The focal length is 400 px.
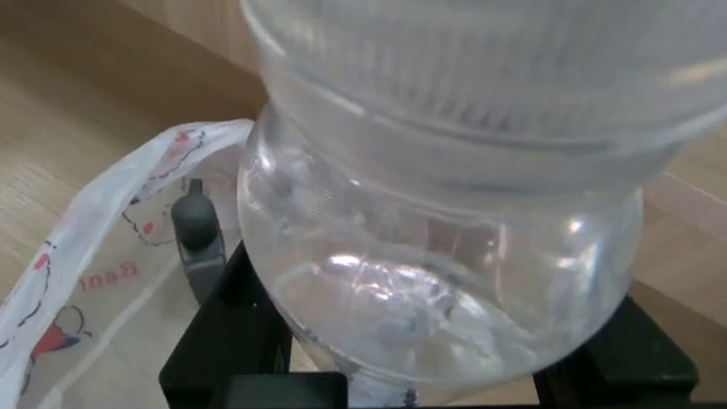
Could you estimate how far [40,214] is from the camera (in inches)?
14.12

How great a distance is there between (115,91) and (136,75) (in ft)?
0.101

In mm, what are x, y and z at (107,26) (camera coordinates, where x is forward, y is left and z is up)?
(487, 319, 223)

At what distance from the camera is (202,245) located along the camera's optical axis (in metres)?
0.281

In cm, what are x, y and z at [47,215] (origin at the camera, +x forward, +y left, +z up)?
(35.9, 29.0, -1.1)

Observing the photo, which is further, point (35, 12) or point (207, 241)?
point (35, 12)

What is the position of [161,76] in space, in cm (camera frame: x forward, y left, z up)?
(46.4, 23.9, 15.1)

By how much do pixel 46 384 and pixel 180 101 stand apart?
303 mm

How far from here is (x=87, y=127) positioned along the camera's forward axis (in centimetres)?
41.5

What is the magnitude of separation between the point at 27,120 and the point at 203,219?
11.23 inches

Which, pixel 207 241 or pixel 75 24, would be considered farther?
pixel 75 24

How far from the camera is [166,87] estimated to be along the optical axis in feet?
1.503

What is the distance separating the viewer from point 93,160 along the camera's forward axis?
0.397 meters

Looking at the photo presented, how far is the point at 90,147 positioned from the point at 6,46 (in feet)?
0.591

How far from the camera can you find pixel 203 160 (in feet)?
1.151

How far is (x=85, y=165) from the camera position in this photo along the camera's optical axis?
39.3cm

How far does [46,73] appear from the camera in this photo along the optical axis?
0.439 meters

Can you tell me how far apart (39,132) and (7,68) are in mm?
103

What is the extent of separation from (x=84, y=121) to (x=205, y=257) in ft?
0.864

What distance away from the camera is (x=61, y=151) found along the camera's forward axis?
1.294 ft
